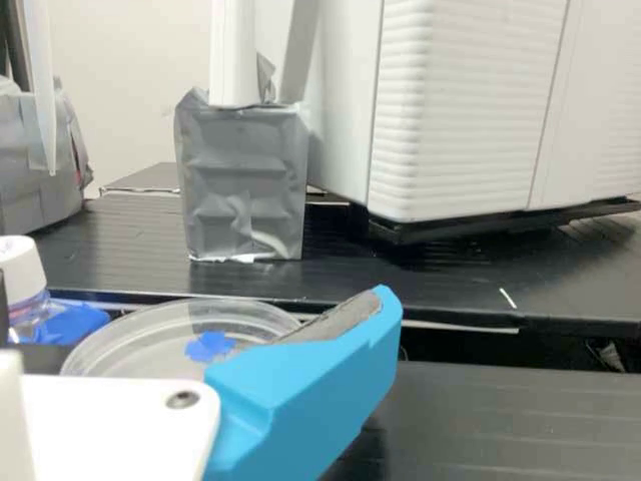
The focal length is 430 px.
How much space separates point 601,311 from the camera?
10.52 inches

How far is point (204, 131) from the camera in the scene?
307 mm

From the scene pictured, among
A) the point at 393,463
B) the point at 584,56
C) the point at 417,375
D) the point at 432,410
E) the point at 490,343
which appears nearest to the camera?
the point at 393,463

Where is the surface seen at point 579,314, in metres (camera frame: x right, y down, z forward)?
(0.151, 0.044, 0.263)

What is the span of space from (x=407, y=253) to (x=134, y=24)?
675 mm

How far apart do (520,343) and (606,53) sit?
0.241m

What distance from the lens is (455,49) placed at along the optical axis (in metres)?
0.277

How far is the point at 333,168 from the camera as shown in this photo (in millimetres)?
366

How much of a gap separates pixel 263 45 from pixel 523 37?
0.261 meters

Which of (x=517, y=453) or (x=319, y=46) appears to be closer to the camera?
(x=517, y=453)

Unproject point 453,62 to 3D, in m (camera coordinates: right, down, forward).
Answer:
(0.081, -0.113, 0.279)

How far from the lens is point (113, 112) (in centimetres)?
80.1

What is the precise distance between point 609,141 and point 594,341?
0.203 meters

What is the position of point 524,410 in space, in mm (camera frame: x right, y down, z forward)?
(79, 67, 174)

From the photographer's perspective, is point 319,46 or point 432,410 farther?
point 319,46

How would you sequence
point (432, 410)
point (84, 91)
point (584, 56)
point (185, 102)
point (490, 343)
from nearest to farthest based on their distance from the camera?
point (432, 410) → point (490, 343) → point (185, 102) → point (584, 56) → point (84, 91)

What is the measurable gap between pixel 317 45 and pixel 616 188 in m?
0.302

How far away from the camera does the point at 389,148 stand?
0.298m

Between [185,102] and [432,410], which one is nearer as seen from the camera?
[432,410]

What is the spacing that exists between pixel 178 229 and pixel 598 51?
1.235 ft

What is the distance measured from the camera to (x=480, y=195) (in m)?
0.325

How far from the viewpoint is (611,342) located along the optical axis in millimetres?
263

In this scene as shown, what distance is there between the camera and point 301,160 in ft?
1.033
